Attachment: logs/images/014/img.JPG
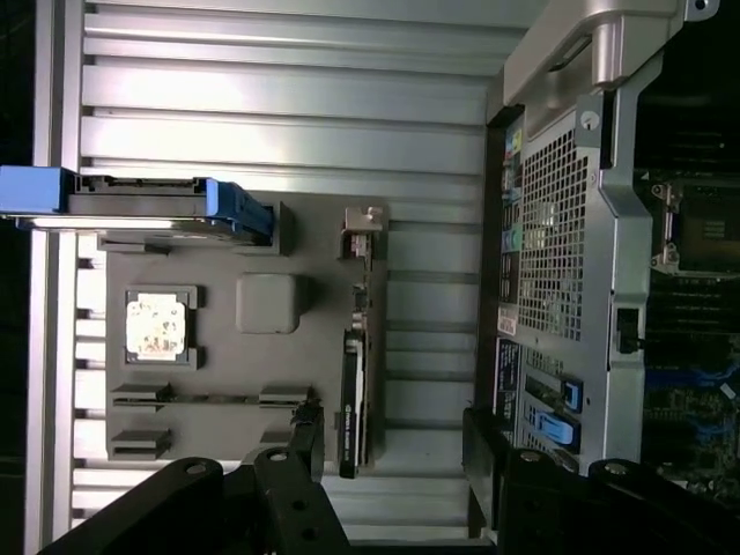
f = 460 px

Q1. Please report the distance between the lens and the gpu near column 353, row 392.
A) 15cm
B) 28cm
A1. B) 28cm

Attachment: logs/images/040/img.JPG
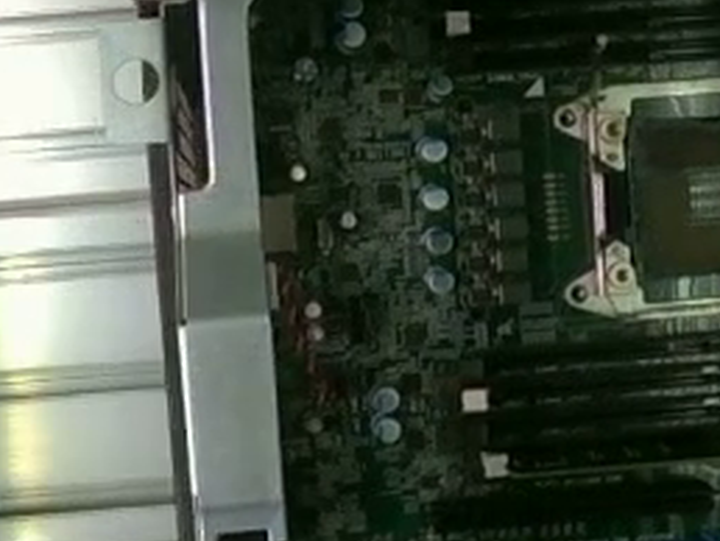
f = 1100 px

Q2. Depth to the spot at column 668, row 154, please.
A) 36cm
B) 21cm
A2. A) 36cm

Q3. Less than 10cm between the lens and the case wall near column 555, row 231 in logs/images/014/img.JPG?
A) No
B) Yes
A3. A) No

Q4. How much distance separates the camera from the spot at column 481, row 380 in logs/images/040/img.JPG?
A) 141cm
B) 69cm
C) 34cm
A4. C) 34cm

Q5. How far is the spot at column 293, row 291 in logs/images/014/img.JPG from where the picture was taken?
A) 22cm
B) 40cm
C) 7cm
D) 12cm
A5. A) 22cm

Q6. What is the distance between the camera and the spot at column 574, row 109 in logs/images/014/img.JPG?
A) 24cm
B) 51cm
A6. A) 24cm

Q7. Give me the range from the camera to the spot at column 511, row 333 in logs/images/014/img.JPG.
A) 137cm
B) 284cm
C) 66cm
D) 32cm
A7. D) 32cm

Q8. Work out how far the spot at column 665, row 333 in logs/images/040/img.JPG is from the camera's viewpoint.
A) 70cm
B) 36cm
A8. B) 36cm

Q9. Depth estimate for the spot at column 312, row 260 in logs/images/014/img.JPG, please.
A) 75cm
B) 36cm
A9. B) 36cm

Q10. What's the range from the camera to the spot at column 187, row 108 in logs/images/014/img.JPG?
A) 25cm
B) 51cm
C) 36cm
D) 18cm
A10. C) 36cm

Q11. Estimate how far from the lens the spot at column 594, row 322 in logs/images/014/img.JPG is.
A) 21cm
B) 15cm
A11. A) 21cm

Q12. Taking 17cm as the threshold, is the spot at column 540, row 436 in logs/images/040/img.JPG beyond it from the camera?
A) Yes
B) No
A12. A) Yes

